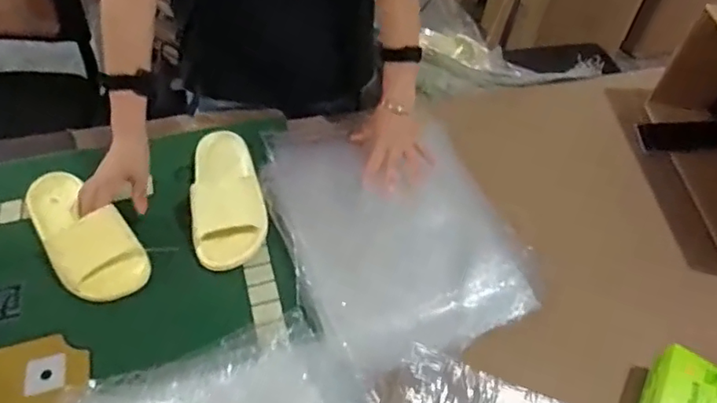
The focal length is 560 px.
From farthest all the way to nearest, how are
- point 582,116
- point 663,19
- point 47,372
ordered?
point 663,19
point 582,116
point 47,372

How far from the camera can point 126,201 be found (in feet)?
2.662

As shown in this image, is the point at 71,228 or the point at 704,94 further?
the point at 704,94

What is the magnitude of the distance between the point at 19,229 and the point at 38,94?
612 mm

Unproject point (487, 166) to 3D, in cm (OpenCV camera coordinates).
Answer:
(26.1, -7.0, 111.3)

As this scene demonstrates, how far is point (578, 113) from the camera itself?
105.4 cm

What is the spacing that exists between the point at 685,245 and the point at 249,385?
0.695 metres

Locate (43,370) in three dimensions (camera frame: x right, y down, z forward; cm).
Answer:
(-37.3, 20.1, 71.2)

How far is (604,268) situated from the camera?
964 millimetres

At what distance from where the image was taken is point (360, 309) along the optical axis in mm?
745

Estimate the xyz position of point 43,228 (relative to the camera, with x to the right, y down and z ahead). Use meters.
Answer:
(-0.427, 0.036, 0.805)

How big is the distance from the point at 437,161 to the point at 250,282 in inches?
12.90

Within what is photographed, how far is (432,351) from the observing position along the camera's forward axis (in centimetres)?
72.7

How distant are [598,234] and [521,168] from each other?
7.64 inches

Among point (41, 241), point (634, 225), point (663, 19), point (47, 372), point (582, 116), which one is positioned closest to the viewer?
point (47, 372)

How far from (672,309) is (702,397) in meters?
0.244

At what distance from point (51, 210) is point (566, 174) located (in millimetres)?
856

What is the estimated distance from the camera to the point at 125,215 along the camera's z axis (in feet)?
2.642

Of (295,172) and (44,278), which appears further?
(295,172)

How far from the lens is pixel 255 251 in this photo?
80.7 cm

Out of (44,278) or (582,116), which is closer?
(44,278)

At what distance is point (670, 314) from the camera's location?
856 millimetres

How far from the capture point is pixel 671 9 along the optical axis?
6.311ft
